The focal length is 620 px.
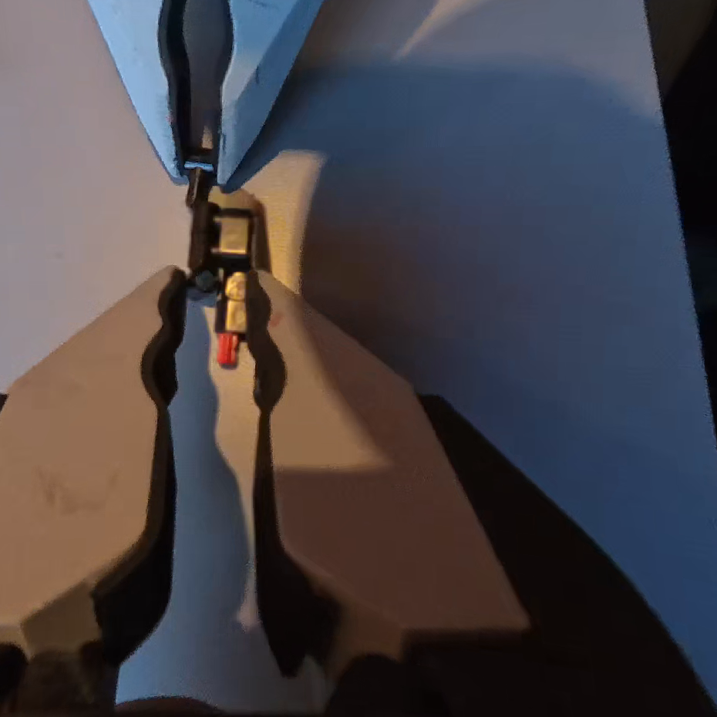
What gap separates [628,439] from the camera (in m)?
0.16

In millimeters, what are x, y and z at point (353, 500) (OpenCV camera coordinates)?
(-2, 18, 81)

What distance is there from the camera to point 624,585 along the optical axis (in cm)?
7.8

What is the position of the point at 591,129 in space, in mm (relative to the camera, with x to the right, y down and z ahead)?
(53, -56, 167)

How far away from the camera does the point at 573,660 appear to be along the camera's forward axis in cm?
6.9

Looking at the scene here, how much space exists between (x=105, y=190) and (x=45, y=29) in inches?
2.10

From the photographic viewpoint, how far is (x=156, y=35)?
0.12 m

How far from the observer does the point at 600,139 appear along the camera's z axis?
0.17 metres

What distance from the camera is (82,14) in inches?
6.30

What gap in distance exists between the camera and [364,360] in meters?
0.11

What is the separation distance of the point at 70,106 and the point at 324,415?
0.13m

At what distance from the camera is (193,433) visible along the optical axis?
0.494ft

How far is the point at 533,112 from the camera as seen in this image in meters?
0.17

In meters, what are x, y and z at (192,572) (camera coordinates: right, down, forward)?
(-0.042, 0.052, 0.147)
